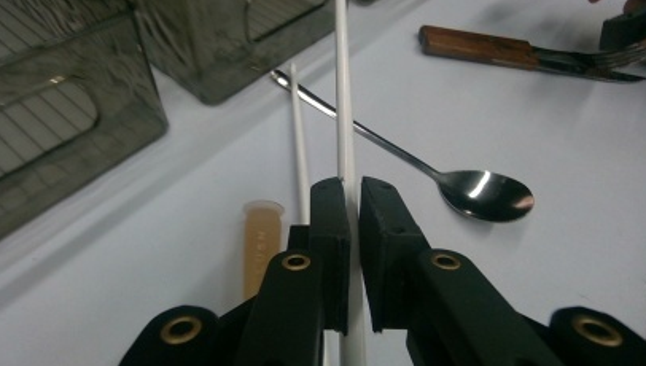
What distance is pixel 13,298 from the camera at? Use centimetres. about 15.0 centimetres
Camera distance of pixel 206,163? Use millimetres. about 202 millimetres
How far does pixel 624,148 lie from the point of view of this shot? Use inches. about 10.1 inches
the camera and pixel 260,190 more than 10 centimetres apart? yes
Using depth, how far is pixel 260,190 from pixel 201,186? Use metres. about 0.033 metres
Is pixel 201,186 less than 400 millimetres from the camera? yes
